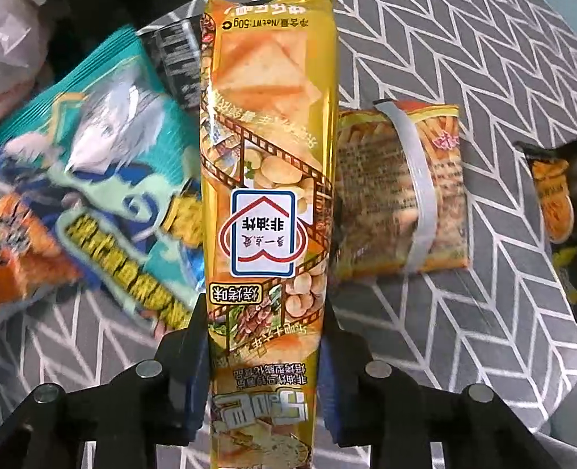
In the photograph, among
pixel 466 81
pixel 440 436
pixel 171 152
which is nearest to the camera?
pixel 440 436

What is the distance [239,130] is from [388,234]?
8.5cm

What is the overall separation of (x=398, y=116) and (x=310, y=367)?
0.116 meters

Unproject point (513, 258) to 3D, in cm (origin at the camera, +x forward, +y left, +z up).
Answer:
(18.2, -13.9, -1.7)

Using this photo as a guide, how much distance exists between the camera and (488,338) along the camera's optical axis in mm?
174

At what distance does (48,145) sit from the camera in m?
0.130

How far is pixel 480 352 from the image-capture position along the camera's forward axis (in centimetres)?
17.3

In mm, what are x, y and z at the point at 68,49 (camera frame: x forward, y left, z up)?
(436, 367, 308)

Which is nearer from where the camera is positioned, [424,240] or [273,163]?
[273,163]

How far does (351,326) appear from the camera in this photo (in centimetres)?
17.5

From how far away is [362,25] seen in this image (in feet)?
0.679

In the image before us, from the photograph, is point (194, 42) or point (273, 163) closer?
point (273, 163)

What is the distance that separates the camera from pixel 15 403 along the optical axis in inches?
6.21

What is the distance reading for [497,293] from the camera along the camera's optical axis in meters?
0.178

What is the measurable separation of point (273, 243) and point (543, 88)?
0.872 ft

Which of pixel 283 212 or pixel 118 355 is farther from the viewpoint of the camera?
pixel 118 355

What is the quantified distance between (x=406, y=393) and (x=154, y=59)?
0.183 m

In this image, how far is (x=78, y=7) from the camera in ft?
0.765

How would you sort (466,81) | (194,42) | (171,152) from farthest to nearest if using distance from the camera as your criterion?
(466,81) > (194,42) > (171,152)

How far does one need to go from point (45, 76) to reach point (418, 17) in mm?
521

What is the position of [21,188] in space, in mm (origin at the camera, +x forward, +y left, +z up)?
(126, 124, 19)

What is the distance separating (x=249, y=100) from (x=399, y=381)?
0.082 meters

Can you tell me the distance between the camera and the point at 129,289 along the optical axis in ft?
0.469
